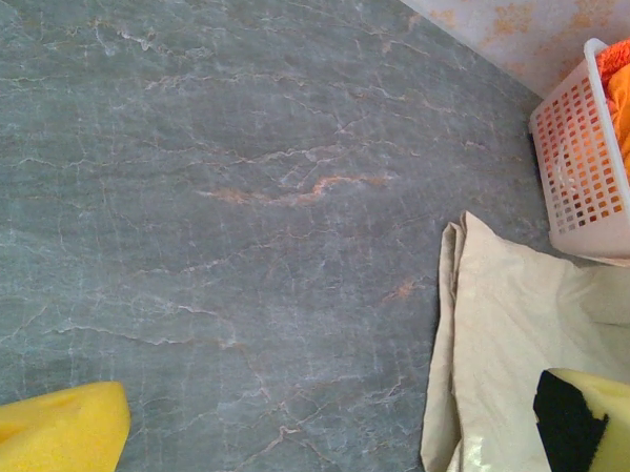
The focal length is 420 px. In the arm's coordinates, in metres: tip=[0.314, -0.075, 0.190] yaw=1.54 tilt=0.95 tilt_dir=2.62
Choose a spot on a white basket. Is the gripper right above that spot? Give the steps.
White basket: at (594, 222)
Spot straight below the gripper: (160, 391)
Error right in the picture ≈ 0.401 m
Error up in the picture ≈ 0.165 m
Picture right, in the arm's axes = (cos(yaw), sin(yaw)) = (cos(1.54), sin(1.54)) = (0.031, 1.000)
Picture up, in the arm's axes = (-sin(yaw), cos(yaw)) = (-1.000, 0.031)
Move = error right · picture right + error up · picture up = 0.401 · (0.031, 1.000) + 0.165 · (-1.000, 0.031) = (-0.153, 0.406) m
Target = tip + move = (0.314, -0.075) + (-0.153, 0.406) = (0.161, 0.331) m
Distance to move = √((-0.153)² + 0.406²) = 0.434 m
Lined up (within 0.02 m)? 0.434 ≥ 0.02, so no
